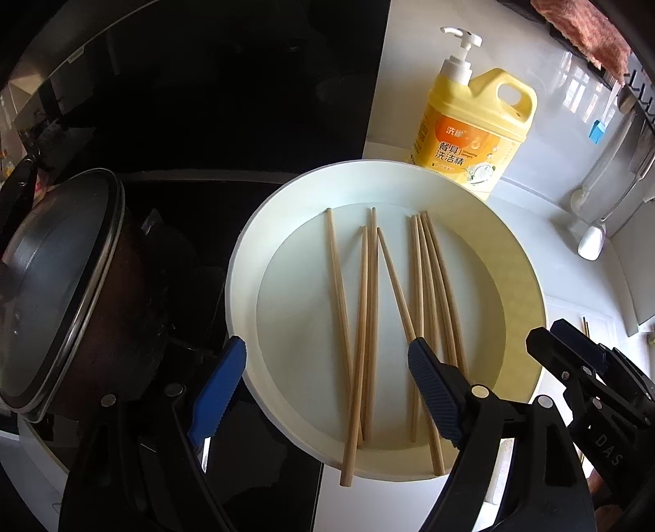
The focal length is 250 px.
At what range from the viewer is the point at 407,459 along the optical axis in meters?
0.140

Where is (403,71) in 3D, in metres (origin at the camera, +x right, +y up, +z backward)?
(0.101, 0.269, -0.243)

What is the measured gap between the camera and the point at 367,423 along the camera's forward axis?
173 millimetres

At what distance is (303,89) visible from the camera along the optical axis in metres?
0.220

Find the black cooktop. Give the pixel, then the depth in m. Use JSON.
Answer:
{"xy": [254, 471], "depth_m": 0.165}

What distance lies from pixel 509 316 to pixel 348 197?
22.8 centimetres

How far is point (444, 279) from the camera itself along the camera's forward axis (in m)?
0.243

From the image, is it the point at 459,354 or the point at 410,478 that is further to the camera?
the point at 459,354

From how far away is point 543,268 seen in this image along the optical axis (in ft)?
0.981

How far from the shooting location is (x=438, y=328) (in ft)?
0.712

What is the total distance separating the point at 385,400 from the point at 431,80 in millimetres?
384

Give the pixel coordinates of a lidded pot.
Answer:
(62, 286)

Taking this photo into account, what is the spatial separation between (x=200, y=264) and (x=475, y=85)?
0.371 m

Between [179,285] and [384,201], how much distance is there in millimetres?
243

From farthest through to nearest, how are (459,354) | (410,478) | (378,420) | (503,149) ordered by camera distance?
(503,149), (459,354), (378,420), (410,478)

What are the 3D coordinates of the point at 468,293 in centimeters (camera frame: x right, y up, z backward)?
(15.3, -2.2, -24.1)

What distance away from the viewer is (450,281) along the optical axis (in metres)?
0.240

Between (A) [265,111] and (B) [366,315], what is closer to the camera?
(B) [366,315]

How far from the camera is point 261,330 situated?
20.6 centimetres
